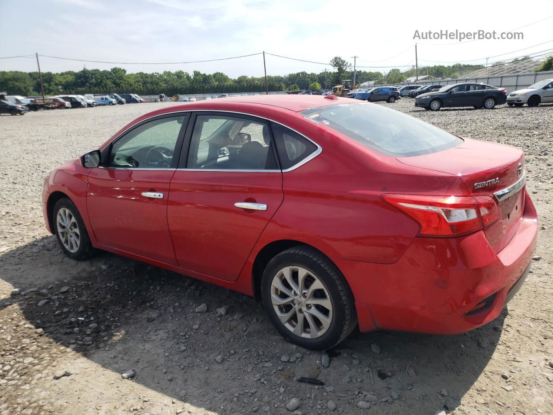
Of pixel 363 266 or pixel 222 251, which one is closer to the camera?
pixel 363 266

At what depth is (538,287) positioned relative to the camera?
3.53m

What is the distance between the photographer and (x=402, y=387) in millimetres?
2584

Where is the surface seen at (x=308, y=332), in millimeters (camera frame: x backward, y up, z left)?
(-2926, -877, -226)

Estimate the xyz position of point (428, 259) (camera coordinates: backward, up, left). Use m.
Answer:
(-2.26, -0.28, -0.82)

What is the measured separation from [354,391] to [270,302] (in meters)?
0.82

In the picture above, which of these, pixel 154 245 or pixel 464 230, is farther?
pixel 154 245

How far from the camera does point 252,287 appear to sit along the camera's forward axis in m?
3.13

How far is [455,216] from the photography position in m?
2.23

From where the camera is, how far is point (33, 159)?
11.7m

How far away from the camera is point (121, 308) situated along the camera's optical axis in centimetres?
376

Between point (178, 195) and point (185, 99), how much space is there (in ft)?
260

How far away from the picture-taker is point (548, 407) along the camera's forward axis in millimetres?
2330

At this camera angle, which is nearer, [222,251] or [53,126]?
[222,251]

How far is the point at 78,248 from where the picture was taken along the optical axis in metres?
4.55

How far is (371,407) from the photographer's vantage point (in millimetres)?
2432

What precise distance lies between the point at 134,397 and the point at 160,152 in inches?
81.0

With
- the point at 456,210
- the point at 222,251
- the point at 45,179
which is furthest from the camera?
the point at 45,179

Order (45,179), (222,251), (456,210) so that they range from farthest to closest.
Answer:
(45,179), (222,251), (456,210)

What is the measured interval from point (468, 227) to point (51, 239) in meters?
5.04

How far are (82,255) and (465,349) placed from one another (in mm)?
3861

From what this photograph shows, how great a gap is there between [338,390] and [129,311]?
2027 millimetres

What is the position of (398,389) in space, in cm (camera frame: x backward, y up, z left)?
(-256, -112, -75)
